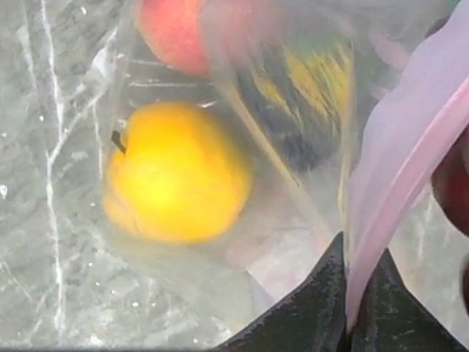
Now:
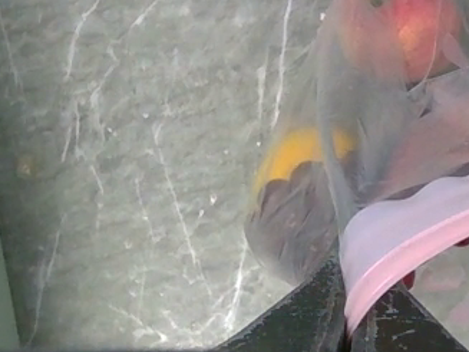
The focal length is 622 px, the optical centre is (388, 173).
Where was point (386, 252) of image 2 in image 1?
moved
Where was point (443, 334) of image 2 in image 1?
on the gripper
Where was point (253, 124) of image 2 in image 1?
[28, 96]
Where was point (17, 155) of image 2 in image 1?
out of view
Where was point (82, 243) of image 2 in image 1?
out of view
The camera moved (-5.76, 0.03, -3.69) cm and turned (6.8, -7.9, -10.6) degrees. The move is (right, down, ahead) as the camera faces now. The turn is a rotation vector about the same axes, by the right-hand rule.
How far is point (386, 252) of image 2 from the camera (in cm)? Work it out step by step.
Same point in image 1: it moved, so can't triangulate
Estimated depth ~ 11.0 cm
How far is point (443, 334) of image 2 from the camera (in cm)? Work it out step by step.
Same point in image 1: it moves with the camera, so can't triangulate
Estimated depth ~ 8.8 cm
